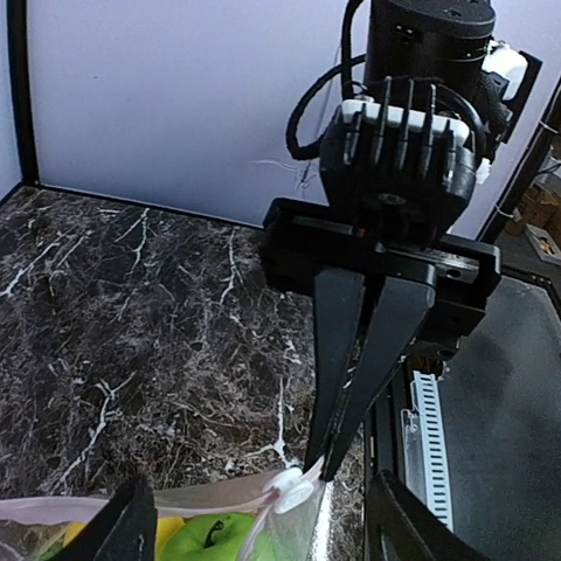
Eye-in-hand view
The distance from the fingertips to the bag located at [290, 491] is 3 cm.
